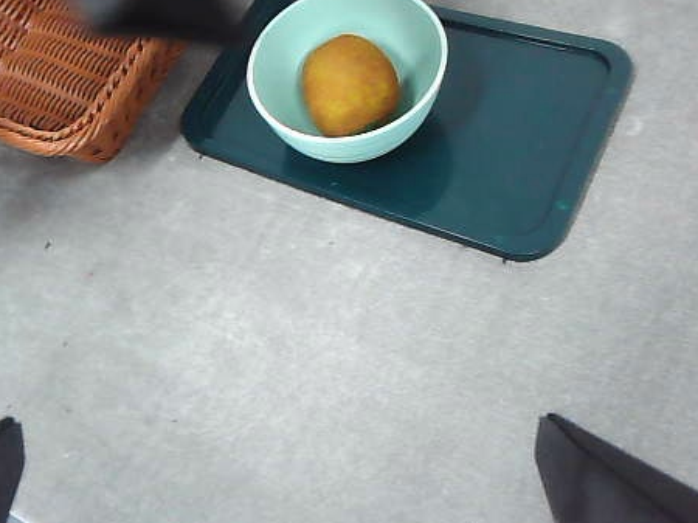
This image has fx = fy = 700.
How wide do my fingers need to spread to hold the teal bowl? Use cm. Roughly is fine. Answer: 12 cm
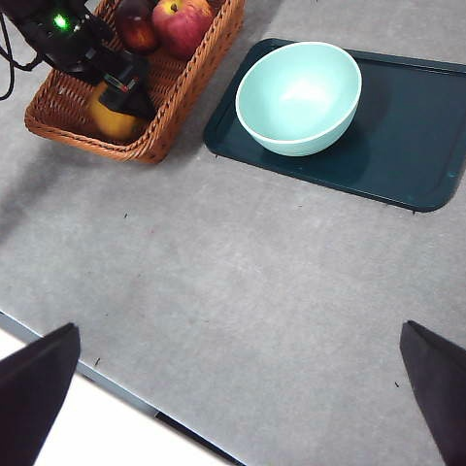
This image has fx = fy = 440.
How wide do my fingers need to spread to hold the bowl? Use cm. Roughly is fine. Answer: 12 cm
